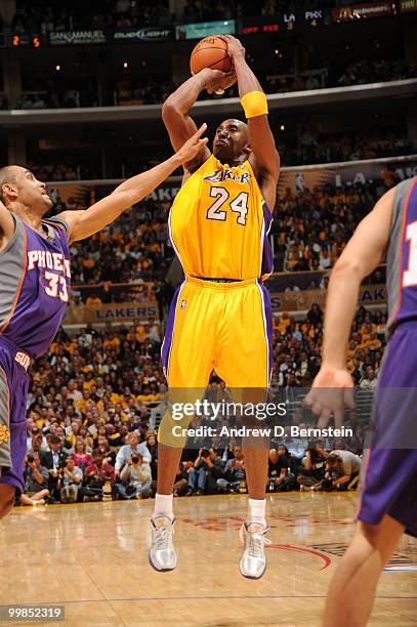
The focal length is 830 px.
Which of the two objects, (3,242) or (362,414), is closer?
(3,242)

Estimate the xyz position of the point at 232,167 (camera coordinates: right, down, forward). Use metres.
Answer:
(0.16, -1.01, 5.71)

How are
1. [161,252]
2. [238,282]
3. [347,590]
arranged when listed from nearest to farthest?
1. [347,590]
2. [238,282]
3. [161,252]

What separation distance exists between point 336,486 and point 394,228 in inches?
449

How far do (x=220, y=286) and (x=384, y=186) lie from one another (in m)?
21.4

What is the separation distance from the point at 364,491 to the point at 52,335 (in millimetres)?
2632

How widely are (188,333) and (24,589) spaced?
212 cm

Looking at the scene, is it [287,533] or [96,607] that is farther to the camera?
[287,533]

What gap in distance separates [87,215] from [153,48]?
2535cm

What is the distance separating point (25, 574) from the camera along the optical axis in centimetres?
647

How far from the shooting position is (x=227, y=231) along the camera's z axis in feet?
17.9

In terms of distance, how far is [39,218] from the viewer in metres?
4.96

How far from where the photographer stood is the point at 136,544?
8.23 meters

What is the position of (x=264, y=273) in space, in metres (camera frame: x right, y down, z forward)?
(0.39, -0.28, 5.76)

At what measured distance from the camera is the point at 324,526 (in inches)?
361

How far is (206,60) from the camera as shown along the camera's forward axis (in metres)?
5.73

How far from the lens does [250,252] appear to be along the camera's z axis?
5.50m

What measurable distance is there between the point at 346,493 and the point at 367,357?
18.2ft

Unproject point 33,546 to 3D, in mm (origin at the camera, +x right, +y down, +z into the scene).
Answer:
(-1786, 2377, 8445)

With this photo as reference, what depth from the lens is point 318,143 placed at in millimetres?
28656

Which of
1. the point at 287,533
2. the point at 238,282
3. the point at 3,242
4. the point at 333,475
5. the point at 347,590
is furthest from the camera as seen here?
the point at 333,475

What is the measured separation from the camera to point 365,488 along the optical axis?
260 cm

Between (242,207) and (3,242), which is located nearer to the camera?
(3,242)
